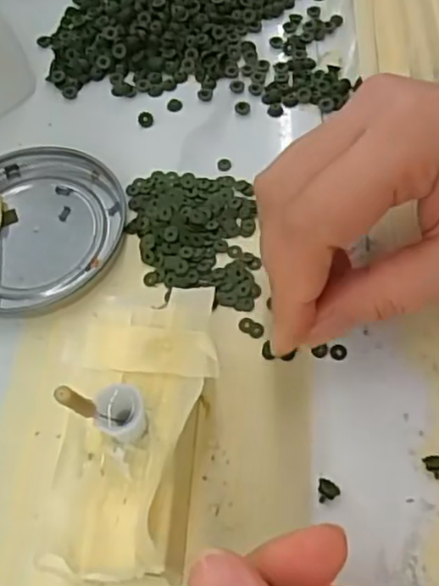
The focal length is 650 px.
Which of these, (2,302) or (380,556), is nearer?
(380,556)

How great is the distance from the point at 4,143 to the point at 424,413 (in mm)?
219

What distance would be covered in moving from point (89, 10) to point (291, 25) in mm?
110

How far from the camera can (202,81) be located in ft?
1.01

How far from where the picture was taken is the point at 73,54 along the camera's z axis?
32.0cm

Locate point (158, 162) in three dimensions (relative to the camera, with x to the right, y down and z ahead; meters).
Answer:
(-0.028, -0.059, 0.292)

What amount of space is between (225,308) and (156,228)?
4.5 cm

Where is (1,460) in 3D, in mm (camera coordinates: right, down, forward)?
(-75, 57, 233)

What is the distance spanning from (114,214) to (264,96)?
0.300 feet

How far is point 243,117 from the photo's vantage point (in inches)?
11.69

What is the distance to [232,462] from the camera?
224 millimetres

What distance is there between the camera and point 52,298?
259 mm

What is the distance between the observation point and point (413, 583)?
0.20 m

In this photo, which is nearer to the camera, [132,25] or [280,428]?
[280,428]

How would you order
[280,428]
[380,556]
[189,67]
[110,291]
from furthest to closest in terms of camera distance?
[189,67] → [110,291] → [280,428] → [380,556]

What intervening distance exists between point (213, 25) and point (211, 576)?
255 mm

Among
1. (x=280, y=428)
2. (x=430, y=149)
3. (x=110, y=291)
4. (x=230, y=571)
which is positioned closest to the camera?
(x=230, y=571)

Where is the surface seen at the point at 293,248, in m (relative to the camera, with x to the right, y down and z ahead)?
(0.022, -0.013, 0.190)

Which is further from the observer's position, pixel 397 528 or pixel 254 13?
pixel 254 13

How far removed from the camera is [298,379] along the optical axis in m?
0.23

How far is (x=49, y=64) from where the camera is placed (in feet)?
1.07

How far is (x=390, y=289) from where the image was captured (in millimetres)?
205

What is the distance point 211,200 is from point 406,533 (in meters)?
0.14
